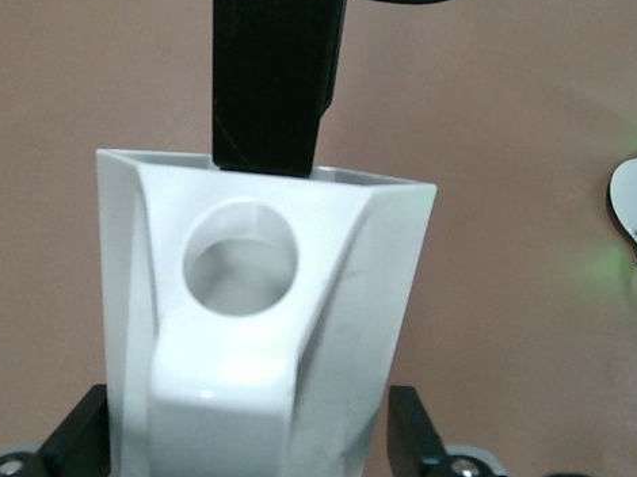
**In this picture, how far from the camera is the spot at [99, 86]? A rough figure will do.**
approx. 60 centimeters

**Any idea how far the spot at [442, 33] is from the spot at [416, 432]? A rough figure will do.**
approx. 73 centimeters

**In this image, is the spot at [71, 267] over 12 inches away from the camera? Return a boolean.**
true

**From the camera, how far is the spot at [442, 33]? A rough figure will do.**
approx. 76 centimeters

